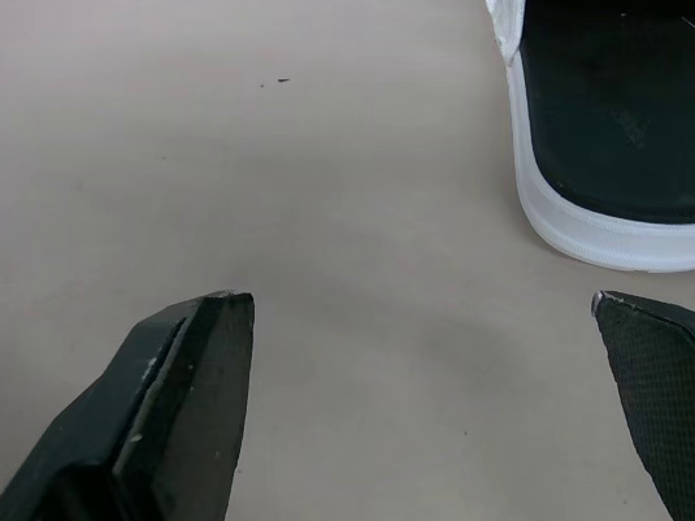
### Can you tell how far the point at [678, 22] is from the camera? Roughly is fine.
19 centimeters

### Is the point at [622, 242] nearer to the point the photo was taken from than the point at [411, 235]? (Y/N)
Y

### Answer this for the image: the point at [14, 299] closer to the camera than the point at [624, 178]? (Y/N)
N

